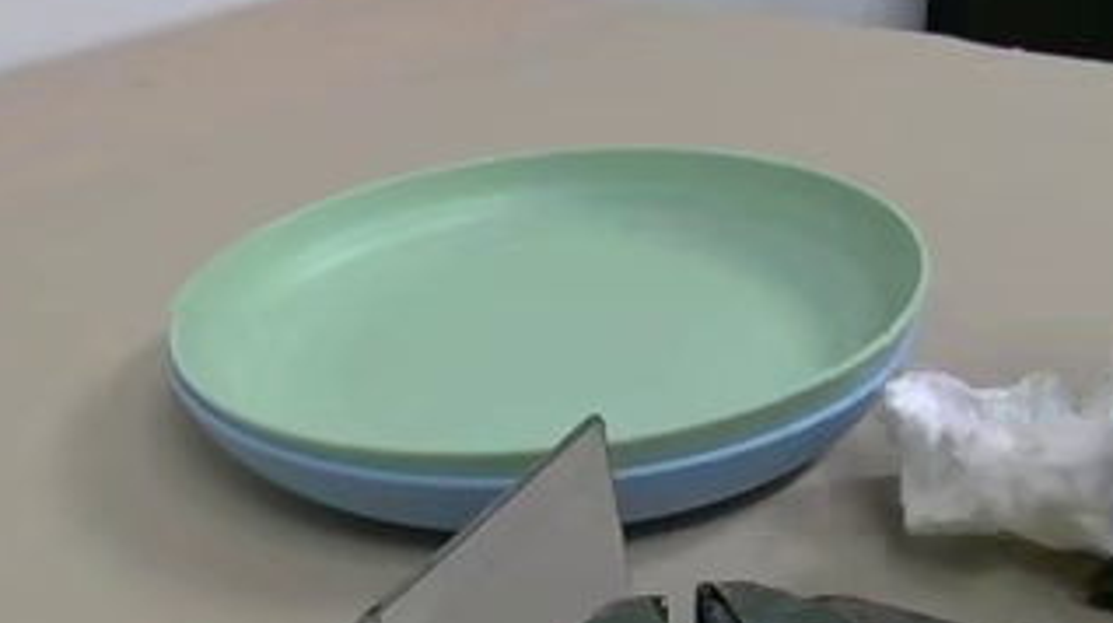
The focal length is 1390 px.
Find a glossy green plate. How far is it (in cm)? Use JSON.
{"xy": [435, 320], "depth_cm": 37.8}
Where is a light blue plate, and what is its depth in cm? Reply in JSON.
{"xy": [694, 481], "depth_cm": 28.0}
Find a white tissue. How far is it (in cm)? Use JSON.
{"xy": [1027, 460], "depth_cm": 26.5}
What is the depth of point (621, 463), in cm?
27.0
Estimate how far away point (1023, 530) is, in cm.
26.8
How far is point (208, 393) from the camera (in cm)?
30.2
